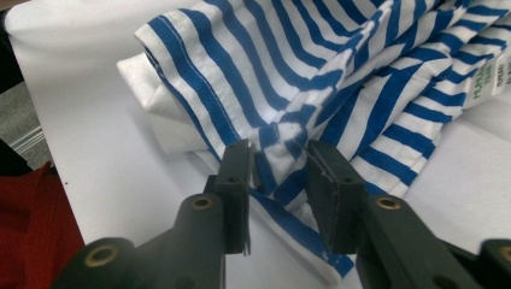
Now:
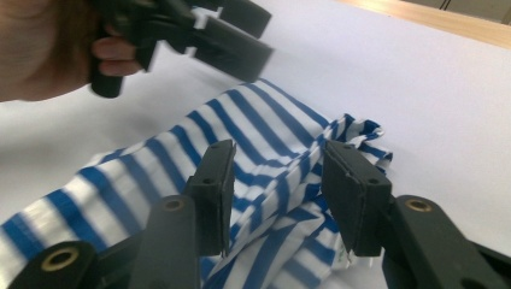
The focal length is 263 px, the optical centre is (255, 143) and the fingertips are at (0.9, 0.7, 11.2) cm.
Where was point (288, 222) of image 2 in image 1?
[411, 61]
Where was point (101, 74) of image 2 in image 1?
out of view
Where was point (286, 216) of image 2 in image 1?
[406, 56]
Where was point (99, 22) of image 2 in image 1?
out of view
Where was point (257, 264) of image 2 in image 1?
[381, 100]
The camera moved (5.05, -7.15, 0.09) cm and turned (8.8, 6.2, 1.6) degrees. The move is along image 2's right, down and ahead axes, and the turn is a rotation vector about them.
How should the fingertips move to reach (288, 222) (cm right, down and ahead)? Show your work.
In image 1: (411, 61)
Lens distortion: small
With the camera's turn undone = (411, 61) rotated by (-8.8, -6.2, -1.6) degrees = (369, 103)
Parallax in y = 103 - 222 = -119 px
Pixels from centre = 103 - 143 = -40 px
Depth = (focal length · move down - pixels from centre · move ahead) / parallax = (263 · (-7.15) - (-40) · 0.09) / (-119) = (-1880.45 - (-3.6)) / (-119) = -1876.85 / (-119) = 15.8 cm
Right of the camera = (x - centre x) · depth / focal length = (288 - 255) · 15.8 / 263 = 2.0 cm
Down from the camera = (y - centre y) · depth / focal length = (222 - 143) · 15.8 / 263 = 4.7 cm
Offset = (right, down, depth) - fingertips = (2.0, 4.7, 15.8) - (0.9, 0.7, 11.2) = (1.1, 4.0, 4.6) cm
Would the fingertips close on that exact spot? no
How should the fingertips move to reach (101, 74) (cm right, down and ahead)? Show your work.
In image 1: out of view, so can't triangulate
Depth by eye ≈ 20.0 cm
Right of the camera ≈ -11.8 cm
Down from the camera ≈ -5.4 cm
Offset = (right, down, depth) - fingertips = (-11.8, -5.4, 20.0) - (0.9, 0.7, 11.2) = (-12.7, -6.1, 8.8) cm
Would the fingertips close on that exact spot? no
